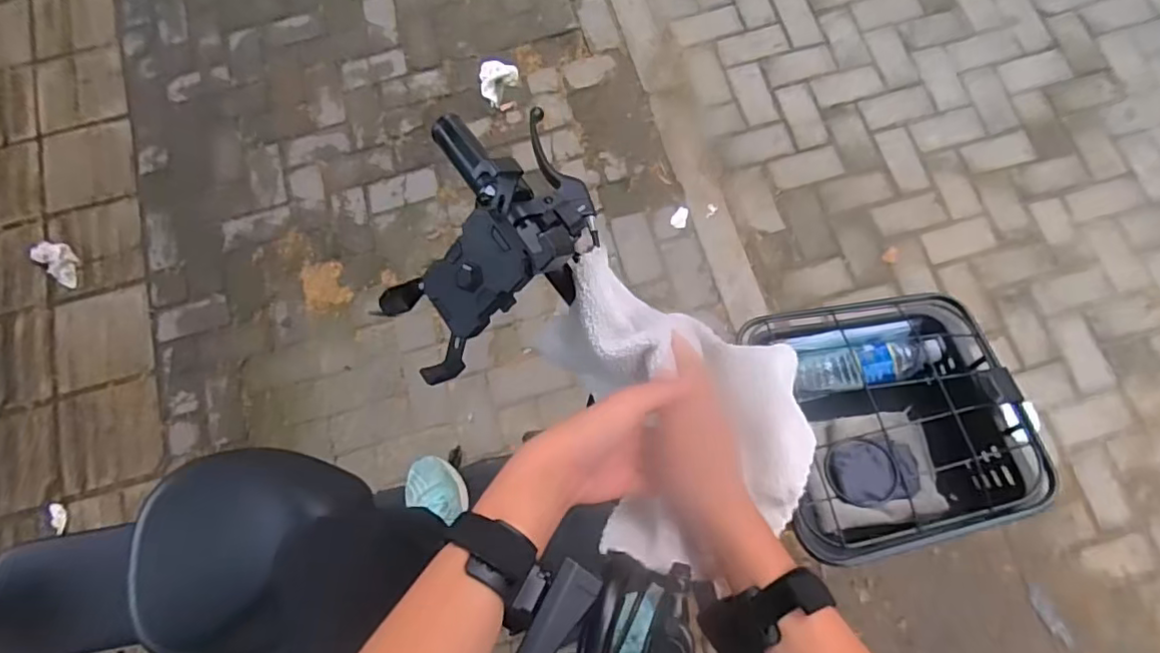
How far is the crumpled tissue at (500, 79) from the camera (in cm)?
169.1
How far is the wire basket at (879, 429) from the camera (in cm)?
79.9
